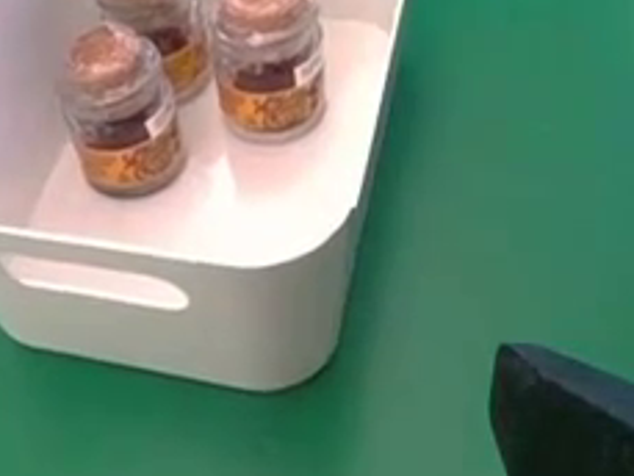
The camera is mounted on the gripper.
**Would you say point (566, 81) sits under 20 cm away from the camera?**
No

**nearer the camera? point (258, 167) or point (397, 350)**
Point (397, 350)

**Which is further into the scene, point (555, 463) or point (383, 289)?**
Point (383, 289)

**Is point (297, 26) nearer than 20 cm to the camera or not?**
No

**At what distance from the camera does point (53, 228) appear? (in cm)**
33.6 cm

**Distance between point (297, 26) and point (53, 228) please
(in cm)**
11.8 cm

